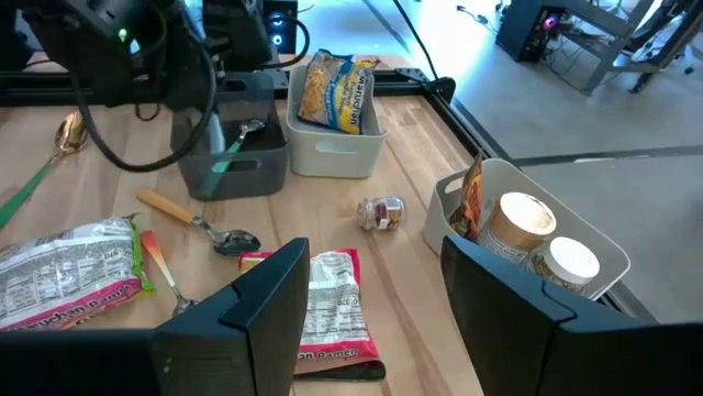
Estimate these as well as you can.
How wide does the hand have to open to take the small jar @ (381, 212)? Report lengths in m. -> 0.057
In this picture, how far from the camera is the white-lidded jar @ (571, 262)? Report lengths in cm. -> 32.4
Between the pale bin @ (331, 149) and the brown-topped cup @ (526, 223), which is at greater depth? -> pale bin
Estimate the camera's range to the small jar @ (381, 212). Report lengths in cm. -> 44.3
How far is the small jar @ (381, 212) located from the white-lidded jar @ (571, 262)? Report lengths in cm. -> 20.6
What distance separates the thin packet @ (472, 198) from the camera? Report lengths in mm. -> 423
